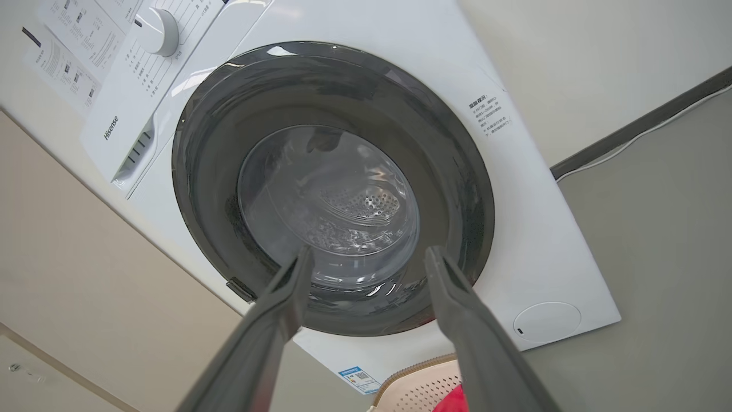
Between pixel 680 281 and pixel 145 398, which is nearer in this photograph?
pixel 680 281

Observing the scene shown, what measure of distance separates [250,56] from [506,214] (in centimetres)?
37.4

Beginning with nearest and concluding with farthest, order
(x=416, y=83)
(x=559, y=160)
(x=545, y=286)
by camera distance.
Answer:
1. (x=416, y=83)
2. (x=545, y=286)
3. (x=559, y=160)

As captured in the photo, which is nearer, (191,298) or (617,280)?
(617,280)

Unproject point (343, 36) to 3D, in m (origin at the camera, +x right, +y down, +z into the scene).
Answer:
(-0.025, -0.187, 0.305)

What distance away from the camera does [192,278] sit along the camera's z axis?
1.002 m

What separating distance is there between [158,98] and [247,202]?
0.188 meters

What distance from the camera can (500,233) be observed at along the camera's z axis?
15.45 inches

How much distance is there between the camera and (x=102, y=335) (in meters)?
0.840

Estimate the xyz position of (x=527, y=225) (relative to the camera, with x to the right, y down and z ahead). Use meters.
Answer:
(0.219, 0.026, 0.381)

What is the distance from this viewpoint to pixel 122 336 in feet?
2.863

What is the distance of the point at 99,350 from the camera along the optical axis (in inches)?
32.78

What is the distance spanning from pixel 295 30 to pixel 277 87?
65 mm

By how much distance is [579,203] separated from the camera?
67.1 centimetres

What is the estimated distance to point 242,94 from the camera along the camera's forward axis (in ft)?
1.099

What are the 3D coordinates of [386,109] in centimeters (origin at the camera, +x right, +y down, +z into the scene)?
(2.3, -10.8, 31.3)

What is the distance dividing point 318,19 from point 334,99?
0.085 m

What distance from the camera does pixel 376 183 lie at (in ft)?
1.432

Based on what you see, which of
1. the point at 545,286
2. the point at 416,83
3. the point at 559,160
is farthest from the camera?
the point at 559,160

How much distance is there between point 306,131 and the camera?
38.2 centimetres

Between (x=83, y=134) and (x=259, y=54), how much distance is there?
35.8 centimetres

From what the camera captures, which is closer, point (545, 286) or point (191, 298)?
point (545, 286)

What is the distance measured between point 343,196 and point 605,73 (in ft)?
2.250
